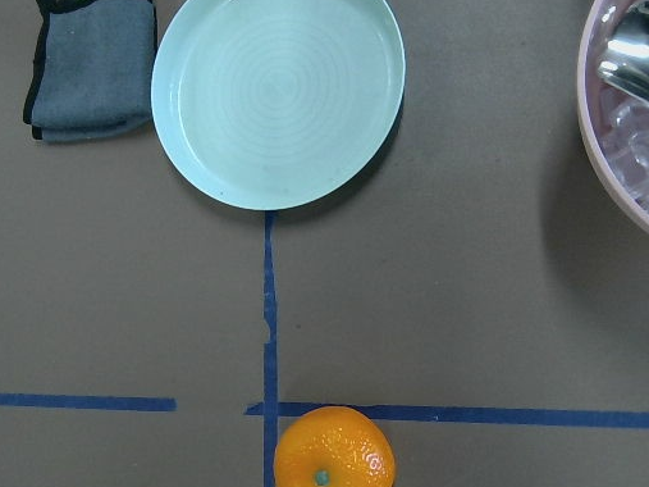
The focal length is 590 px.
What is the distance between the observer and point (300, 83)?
17.23 inches

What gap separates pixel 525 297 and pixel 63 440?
14.07 inches

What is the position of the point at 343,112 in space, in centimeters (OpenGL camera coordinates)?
(1.4, 9.4, -42.7)

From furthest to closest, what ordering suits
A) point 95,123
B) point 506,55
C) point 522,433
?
point 95,123 > point 506,55 > point 522,433

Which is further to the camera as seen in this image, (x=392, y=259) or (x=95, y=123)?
(x=95, y=123)

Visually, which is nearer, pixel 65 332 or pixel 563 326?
pixel 563 326

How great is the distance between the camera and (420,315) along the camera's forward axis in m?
0.402

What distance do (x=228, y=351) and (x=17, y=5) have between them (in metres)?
0.353

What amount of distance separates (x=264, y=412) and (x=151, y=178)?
198mm

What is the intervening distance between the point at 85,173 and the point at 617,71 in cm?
38.1

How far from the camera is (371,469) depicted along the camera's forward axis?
351 mm

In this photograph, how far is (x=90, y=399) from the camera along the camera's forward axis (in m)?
0.447

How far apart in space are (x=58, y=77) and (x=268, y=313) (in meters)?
0.256

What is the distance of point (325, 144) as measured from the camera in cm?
42.8

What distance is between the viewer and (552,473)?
373mm

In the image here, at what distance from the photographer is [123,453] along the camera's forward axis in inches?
17.16

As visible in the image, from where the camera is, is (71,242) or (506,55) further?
(71,242)

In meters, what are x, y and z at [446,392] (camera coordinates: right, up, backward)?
(0.080, -0.099, -0.393)

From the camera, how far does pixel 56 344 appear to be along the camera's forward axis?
45.8cm

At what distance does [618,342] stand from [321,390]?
7.59 inches

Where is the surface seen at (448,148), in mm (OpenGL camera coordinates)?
(85, 65, -411)

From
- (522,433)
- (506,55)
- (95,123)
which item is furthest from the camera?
(95,123)

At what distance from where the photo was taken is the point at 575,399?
0.376 metres
